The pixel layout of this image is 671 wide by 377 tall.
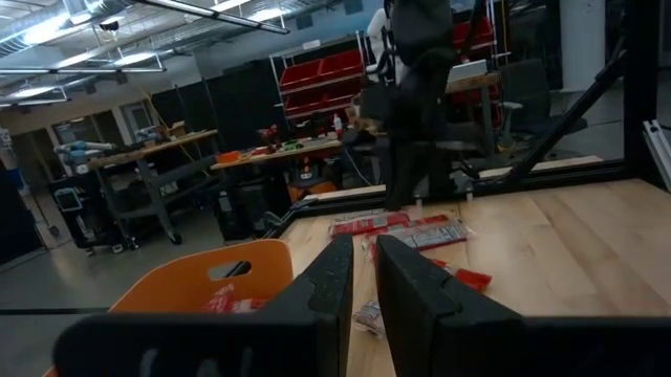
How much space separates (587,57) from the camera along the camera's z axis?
3.557 meters

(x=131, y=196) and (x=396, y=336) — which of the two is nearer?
(x=396, y=336)

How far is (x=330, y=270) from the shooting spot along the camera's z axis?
0.252 feet

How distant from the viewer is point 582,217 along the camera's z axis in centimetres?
54.9

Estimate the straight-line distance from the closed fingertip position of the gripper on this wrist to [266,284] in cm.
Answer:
36.7

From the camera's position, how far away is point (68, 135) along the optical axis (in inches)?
189.21

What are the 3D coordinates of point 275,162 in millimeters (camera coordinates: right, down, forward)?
(-572, -261, 3094)

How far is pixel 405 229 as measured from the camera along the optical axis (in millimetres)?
656

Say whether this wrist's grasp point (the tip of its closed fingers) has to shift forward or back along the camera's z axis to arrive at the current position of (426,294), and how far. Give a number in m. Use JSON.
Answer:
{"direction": "back", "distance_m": 0.044}

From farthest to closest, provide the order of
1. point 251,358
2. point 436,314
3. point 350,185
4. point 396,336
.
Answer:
point 350,185
point 396,336
point 436,314
point 251,358

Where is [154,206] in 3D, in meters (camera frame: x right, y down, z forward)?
(-1.877, 0.157, 3.454)

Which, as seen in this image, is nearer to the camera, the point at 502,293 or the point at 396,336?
the point at 396,336

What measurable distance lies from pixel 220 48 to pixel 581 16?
4530 millimetres

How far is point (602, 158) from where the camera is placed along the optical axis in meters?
0.715

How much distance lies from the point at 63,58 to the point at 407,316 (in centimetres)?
644.8

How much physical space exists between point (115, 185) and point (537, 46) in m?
4.830

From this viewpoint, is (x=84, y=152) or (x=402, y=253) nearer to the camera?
(x=402, y=253)

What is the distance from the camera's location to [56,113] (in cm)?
488.1

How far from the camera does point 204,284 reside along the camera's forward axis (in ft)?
1.483

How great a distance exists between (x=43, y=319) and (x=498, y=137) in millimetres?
3901

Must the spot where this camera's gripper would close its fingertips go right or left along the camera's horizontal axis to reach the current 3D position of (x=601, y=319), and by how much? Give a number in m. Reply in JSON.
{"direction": "right", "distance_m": 0.018}

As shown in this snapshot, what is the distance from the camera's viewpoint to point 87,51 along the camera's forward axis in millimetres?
4802

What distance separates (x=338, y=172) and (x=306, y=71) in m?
1.234

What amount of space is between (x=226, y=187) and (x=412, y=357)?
3161 mm

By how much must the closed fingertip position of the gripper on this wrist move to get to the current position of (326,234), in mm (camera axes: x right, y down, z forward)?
(-35, 73, 626)

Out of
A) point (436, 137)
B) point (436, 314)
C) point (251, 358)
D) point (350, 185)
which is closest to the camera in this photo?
point (251, 358)

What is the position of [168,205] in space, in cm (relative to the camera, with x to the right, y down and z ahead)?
(-186.1, 15.7, 370.4)
